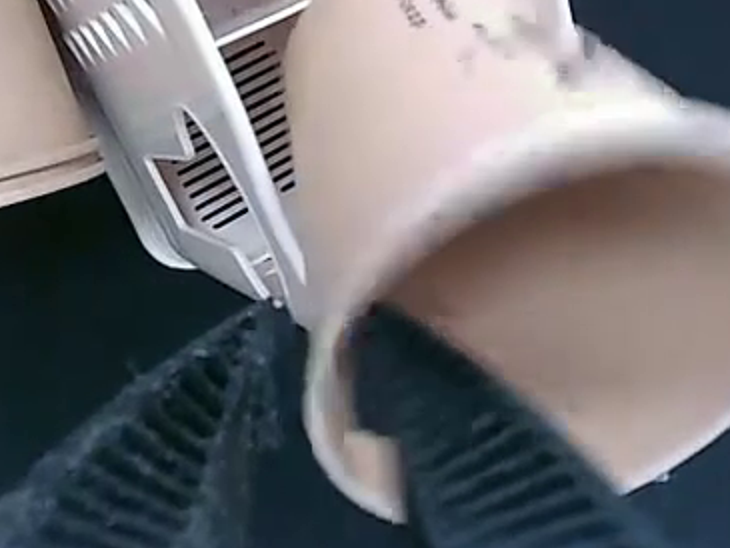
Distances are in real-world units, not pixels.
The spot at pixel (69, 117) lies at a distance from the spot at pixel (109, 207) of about 0.071m.
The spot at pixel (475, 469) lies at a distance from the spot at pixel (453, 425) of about 0.008m.
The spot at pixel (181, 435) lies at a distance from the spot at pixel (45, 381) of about 0.209m.
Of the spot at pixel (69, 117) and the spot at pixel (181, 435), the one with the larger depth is the spot at pixel (69, 117).
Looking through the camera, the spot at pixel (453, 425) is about 0.108m away.
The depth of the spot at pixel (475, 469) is 0.101m.
